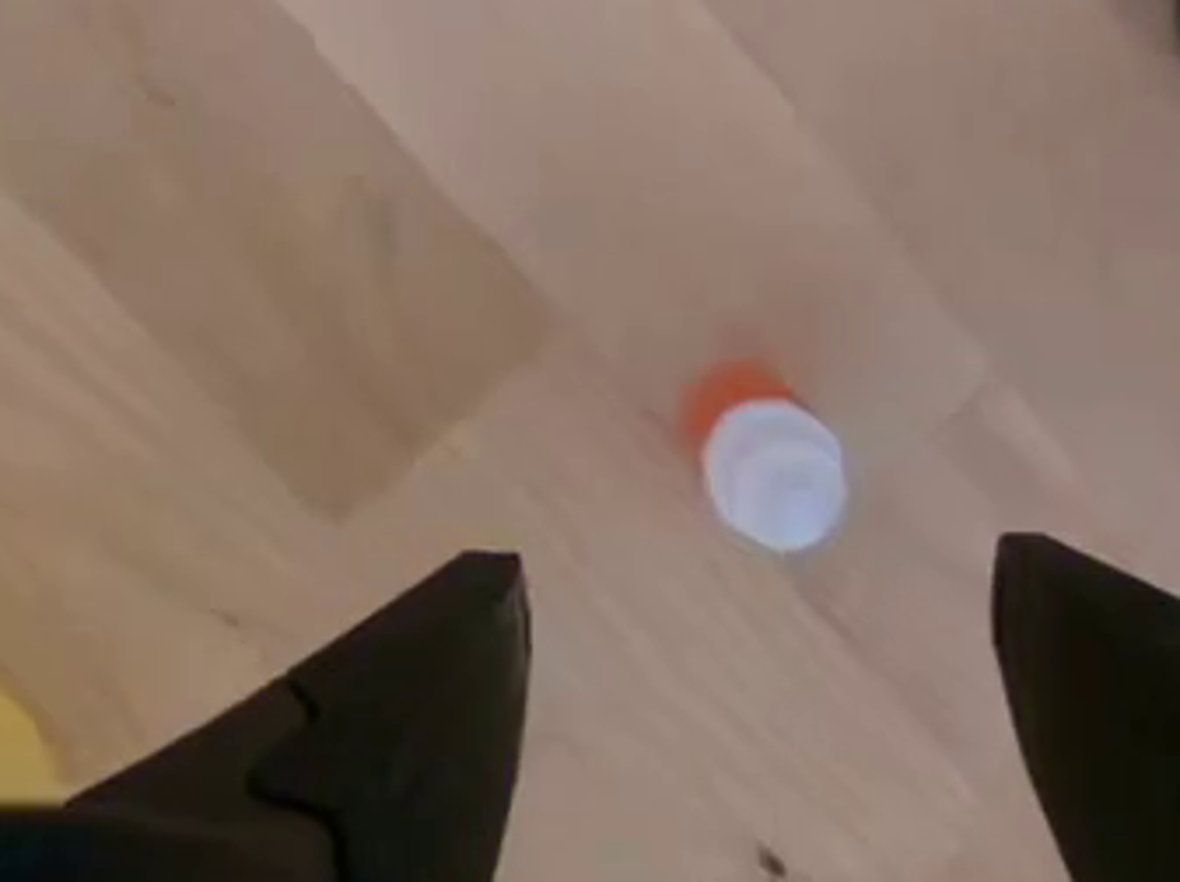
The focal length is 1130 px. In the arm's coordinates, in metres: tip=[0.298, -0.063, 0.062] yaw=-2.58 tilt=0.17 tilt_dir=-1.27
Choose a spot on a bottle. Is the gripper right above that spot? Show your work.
Bottle: pixel (772, 460)
Going straight down, the gripper lands at: (738, 499)
Gap right in the image ~ 0.004 m
Gap up in the image ~ 0.005 m
Image right, in the arm's axes = (cos(yaw), sin(yaw)) = (cos(-2.58), sin(-2.58)) = (-0.846, -0.533)
Image up, in the arm's axes = (-sin(yaw), cos(yaw)) = (0.533, -0.846)
Move = gap right * image right + gap up * image up = 0.004 * (-0.846, -0.533) + 0.005 * (0.533, -0.846) = (-0.001, -0.006) m
New position = tip + move = (0.298, -0.063) + (-0.001, -0.006) = (0.297, -0.069) m
Length of the move = sqrt((-0.001)**2 + (-0.006)**2) = 0.006 m
Lined up (within 0.02 m)? 0.006 < 0.02, so yes
